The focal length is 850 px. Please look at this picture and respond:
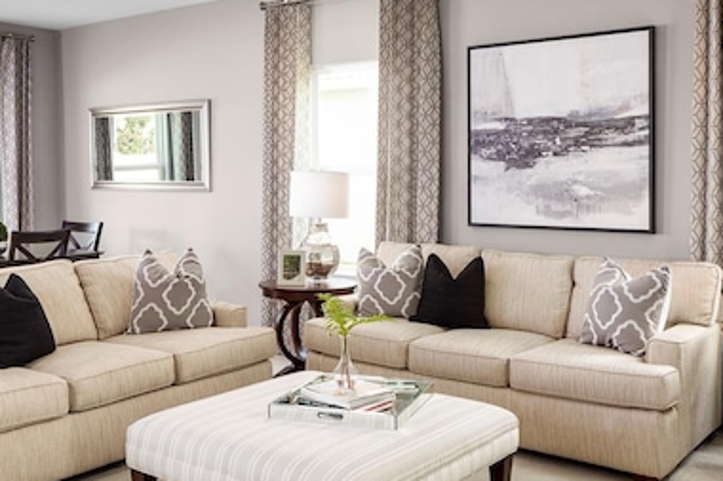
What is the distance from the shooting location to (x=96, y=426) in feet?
12.0

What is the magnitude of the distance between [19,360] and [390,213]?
2617mm

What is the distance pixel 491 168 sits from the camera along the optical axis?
204 inches

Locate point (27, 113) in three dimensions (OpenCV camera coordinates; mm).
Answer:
(-2963, -1125, 7667)

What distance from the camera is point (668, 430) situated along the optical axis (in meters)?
3.56

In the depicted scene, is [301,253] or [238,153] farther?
[238,153]

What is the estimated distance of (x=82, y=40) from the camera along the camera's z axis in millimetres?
7766

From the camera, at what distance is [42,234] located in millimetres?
5742

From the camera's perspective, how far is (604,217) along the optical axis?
15.6ft

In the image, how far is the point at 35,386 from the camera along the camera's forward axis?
341cm

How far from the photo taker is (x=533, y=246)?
5.08 metres

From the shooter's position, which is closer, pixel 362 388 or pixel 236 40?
pixel 362 388

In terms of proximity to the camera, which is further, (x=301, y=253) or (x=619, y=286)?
(x=301, y=253)

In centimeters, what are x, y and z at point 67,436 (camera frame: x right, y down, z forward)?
(-123, 82, 352)

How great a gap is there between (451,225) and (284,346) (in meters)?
1.35

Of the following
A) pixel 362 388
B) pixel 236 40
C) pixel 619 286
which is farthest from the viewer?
pixel 236 40

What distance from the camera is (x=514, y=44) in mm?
5079

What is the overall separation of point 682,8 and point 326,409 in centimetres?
300

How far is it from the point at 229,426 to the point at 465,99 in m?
3.08

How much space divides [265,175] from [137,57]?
189cm

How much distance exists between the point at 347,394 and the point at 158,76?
15.8 feet

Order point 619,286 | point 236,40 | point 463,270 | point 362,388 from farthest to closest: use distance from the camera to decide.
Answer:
1. point 236,40
2. point 463,270
3. point 619,286
4. point 362,388

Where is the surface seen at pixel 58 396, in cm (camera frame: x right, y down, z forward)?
(-125, 64, 347)
